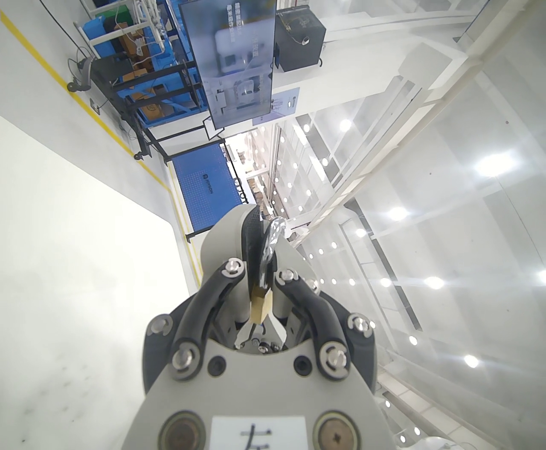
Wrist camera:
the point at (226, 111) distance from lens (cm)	255.0
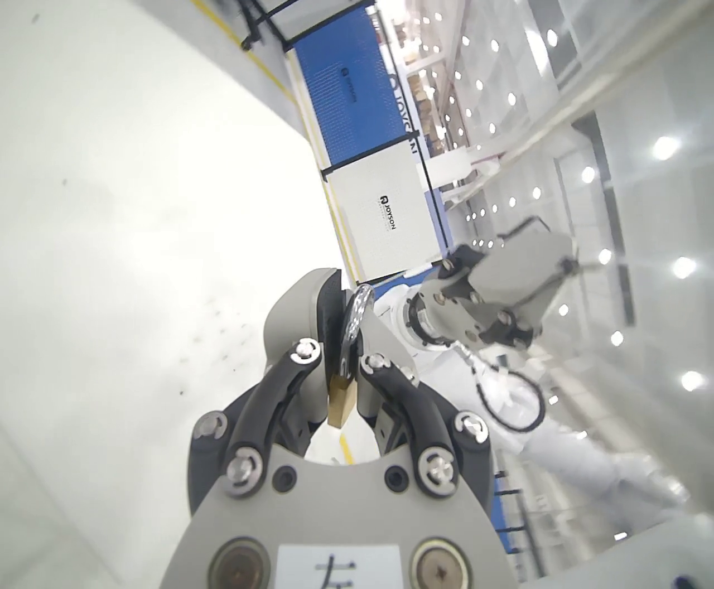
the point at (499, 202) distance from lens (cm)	640.1
